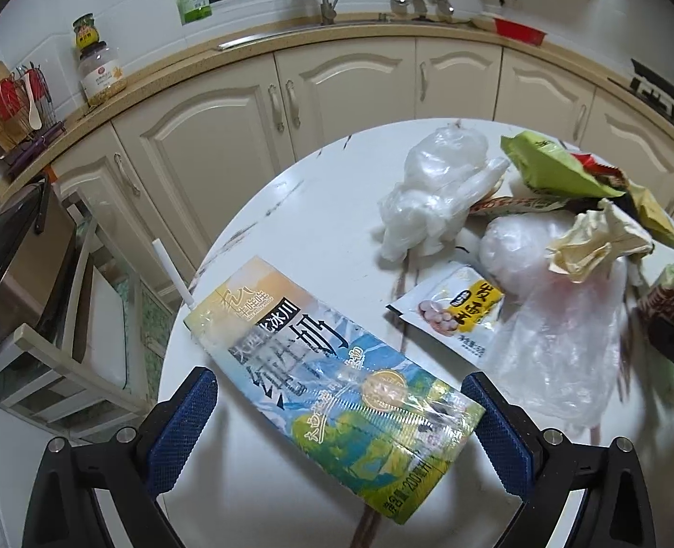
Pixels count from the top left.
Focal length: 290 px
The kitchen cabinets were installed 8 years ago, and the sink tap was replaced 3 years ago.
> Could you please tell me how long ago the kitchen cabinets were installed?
The kitchen cabinets were installed 8 years ago.
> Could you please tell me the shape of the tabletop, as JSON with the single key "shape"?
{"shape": "round"}
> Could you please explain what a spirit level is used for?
A spirit level is used to check whether a surface is perfectly horizontal or vertical.
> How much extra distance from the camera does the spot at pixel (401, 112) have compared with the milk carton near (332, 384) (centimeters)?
Depth difference is 78.2 cm.
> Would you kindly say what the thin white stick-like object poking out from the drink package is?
A drinking straw
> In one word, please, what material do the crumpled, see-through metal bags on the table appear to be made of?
Plastic
